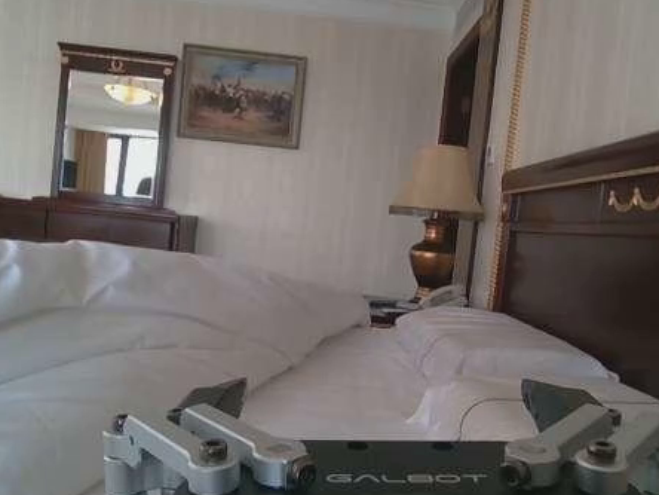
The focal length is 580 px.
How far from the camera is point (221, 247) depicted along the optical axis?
3.838 meters

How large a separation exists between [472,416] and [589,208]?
83.3cm

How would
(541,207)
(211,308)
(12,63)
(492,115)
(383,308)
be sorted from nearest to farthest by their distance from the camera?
(211,308) → (541,207) → (383,308) → (492,115) → (12,63)

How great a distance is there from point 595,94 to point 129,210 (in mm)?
2624

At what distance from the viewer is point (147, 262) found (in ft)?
3.280

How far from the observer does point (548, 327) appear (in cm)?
166.7

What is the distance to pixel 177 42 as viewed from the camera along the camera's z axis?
377.0cm

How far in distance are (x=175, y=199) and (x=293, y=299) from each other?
2.637 meters

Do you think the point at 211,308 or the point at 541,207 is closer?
the point at 211,308

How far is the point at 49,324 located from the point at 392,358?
960 mm

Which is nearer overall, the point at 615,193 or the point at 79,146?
the point at 615,193

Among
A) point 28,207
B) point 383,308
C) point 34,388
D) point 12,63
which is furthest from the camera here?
point 12,63

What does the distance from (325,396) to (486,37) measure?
221.8 cm

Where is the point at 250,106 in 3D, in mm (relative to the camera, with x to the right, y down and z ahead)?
(-509, -908, 3789)

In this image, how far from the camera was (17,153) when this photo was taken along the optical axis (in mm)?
3776

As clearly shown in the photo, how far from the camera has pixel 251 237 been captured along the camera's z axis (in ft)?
12.569

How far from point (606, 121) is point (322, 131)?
246.8 cm

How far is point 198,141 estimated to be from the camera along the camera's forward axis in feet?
12.466

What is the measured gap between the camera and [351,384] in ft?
4.218

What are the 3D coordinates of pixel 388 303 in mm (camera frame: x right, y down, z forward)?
(249, 239, 2451)

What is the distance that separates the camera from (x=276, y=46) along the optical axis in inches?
148.93

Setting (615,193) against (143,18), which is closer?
(615,193)

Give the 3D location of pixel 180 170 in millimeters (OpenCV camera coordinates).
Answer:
(-959, -497, 3806)
